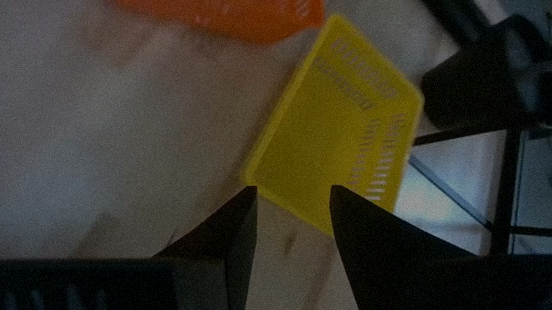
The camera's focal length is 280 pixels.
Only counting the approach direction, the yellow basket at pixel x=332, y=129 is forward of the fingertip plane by sixteen centimetres.
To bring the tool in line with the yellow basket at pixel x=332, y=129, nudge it right.
